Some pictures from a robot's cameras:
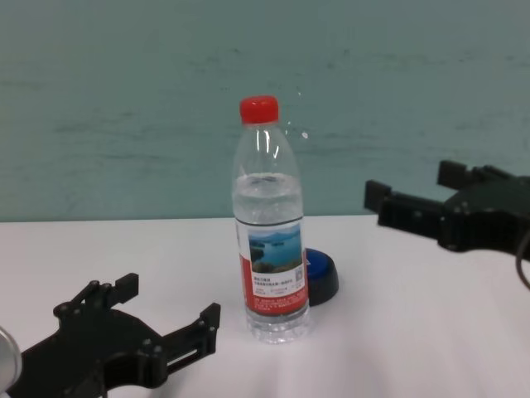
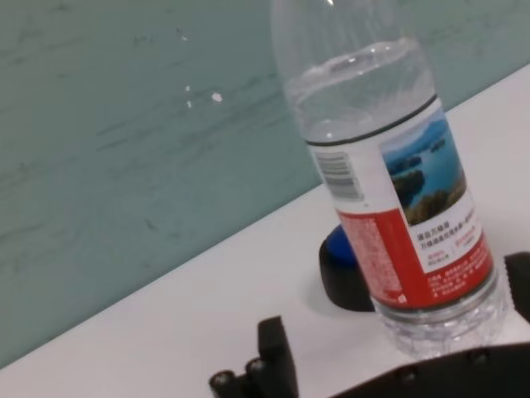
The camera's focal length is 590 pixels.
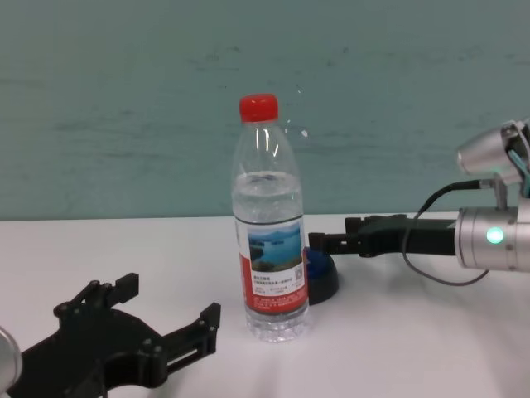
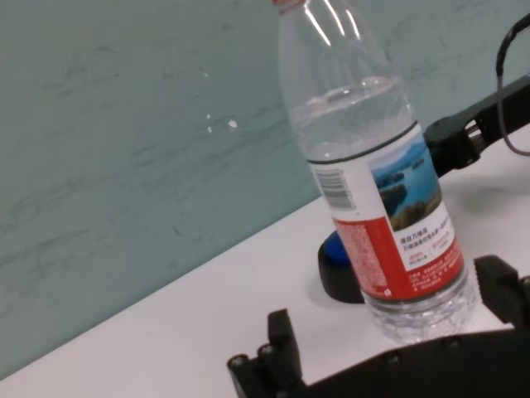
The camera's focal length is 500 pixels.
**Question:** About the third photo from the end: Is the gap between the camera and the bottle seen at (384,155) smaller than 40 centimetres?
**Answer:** yes

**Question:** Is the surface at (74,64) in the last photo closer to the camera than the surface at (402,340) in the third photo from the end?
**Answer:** no

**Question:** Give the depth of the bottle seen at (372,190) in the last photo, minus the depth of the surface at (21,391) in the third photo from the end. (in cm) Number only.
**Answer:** -19.3

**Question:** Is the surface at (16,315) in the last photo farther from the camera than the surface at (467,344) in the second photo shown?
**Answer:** yes

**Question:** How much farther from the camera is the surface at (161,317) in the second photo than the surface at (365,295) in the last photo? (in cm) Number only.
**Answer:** 16.5

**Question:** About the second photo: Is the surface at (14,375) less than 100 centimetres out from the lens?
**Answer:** yes

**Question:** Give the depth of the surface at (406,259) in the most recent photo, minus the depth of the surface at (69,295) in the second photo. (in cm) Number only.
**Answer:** -24.7

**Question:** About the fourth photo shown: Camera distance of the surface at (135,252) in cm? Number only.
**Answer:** 51.8

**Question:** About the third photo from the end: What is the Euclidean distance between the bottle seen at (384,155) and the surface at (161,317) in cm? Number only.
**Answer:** 27.7

